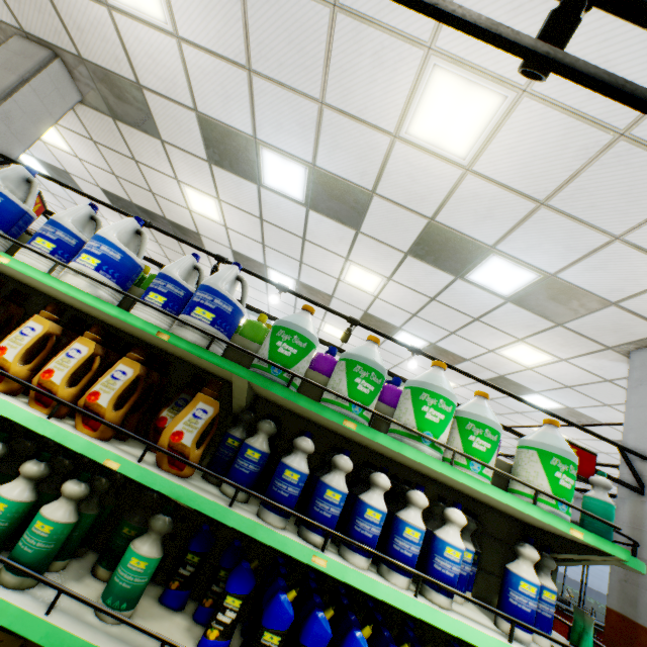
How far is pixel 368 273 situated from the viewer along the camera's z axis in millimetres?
6199

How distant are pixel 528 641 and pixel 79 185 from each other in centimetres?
1107

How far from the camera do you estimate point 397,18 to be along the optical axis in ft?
8.73

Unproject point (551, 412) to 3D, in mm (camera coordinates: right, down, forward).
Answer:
(2923, 1147, 4148)

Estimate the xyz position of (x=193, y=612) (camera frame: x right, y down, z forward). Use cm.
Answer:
(-68, 151, 169)

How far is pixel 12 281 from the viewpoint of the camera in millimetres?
2211

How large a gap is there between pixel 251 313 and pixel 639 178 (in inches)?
415

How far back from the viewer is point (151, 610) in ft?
5.12

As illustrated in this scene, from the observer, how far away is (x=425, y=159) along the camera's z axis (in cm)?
365

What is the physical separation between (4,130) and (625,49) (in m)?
6.84

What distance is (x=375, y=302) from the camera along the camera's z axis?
23.3 feet

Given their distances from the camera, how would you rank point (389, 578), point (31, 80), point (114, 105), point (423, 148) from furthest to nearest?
point (114, 105) → point (31, 80) → point (423, 148) → point (389, 578)

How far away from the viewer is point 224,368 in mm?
1604

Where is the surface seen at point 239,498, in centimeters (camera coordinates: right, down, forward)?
(-42, 88, 162)

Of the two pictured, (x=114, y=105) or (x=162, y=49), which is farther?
(x=114, y=105)

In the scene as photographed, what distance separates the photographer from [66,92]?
16.1ft

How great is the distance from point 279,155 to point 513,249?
11.2ft

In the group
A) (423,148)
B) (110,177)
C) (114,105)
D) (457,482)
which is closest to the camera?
(457,482)

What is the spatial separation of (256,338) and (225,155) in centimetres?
383

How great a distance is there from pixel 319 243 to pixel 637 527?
589 centimetres

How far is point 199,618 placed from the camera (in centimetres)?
163

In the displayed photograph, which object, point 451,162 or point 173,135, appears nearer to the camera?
point 451,162

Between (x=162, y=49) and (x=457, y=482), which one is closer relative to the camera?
(x=457, y=482)
